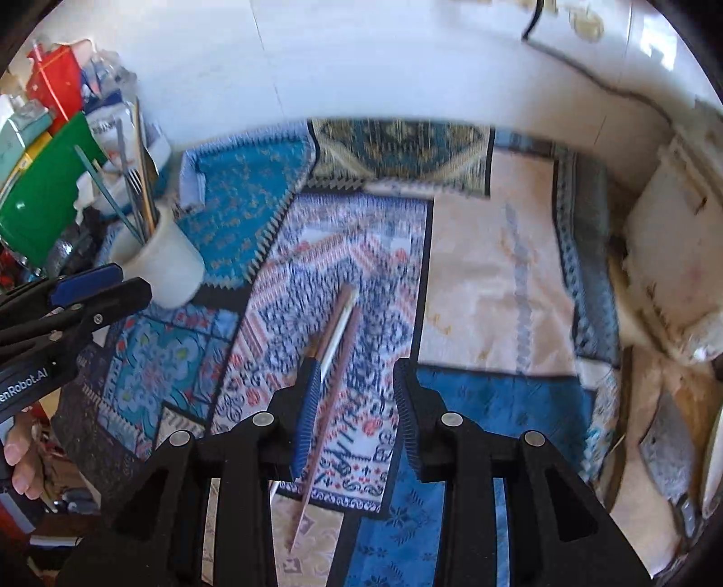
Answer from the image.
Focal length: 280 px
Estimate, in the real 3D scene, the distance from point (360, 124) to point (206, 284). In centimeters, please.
27.6 cm.
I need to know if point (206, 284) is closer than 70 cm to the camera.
Yep.
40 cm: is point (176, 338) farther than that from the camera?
Nope.
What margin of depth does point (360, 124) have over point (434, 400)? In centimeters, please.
22.3 cm.
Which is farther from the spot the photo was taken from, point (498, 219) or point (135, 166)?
Point (498, 219).
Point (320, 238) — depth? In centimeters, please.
30.0 cm.
